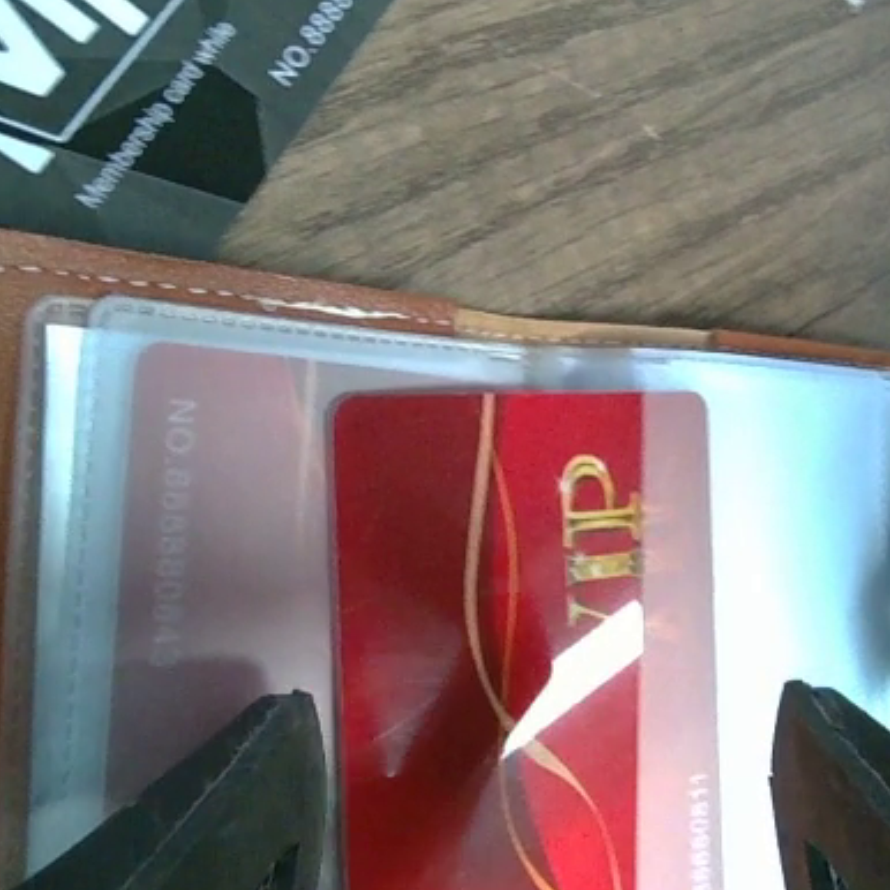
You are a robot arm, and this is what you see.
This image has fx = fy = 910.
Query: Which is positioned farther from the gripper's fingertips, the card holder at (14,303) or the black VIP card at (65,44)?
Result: the black VIP card
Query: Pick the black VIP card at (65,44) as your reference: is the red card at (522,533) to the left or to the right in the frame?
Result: right
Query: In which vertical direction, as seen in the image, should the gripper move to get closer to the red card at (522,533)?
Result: up
